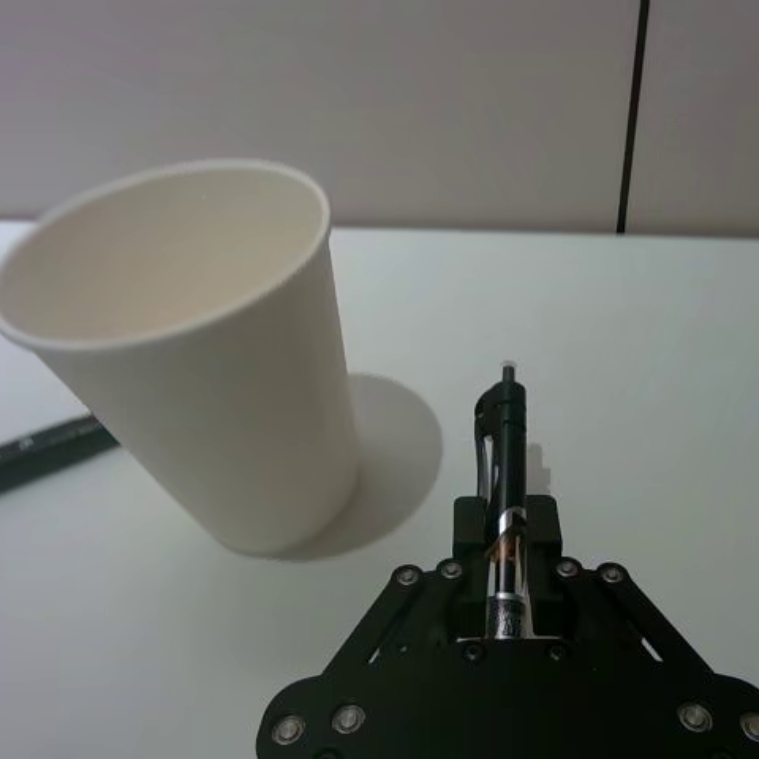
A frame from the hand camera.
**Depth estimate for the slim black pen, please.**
Around 173 millimeters.

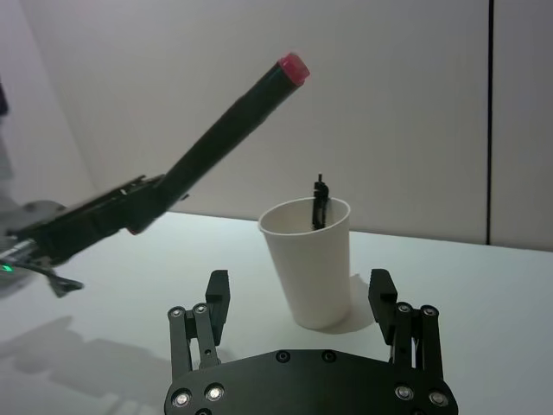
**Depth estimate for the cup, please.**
Around 299 millimeters.

